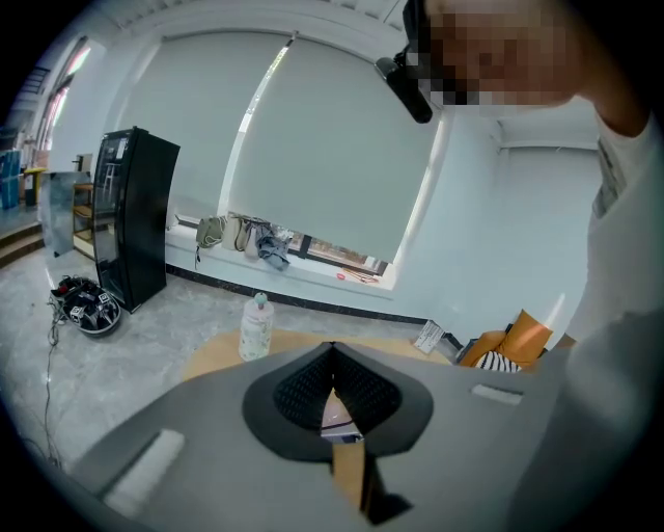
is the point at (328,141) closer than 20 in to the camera no
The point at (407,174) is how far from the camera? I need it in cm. 131.4 cm
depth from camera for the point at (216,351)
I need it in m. 0.328 m
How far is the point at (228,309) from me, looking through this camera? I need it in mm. 1064 mm
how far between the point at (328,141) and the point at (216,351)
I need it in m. 1.545 m
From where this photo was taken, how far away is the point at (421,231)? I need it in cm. 137.5 cm
